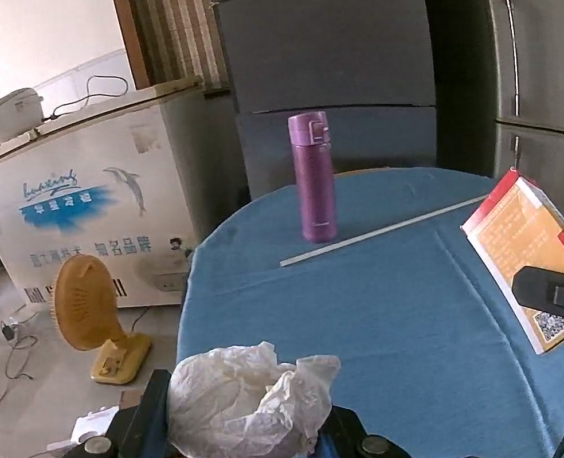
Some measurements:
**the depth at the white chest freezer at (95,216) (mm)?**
1186

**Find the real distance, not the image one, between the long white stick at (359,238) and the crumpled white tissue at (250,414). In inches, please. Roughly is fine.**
22

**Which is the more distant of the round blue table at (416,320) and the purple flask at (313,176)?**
purple flask

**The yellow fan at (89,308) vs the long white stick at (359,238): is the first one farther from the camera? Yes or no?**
yes

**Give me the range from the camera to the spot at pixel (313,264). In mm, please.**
557

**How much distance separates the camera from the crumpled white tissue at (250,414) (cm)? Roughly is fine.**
8

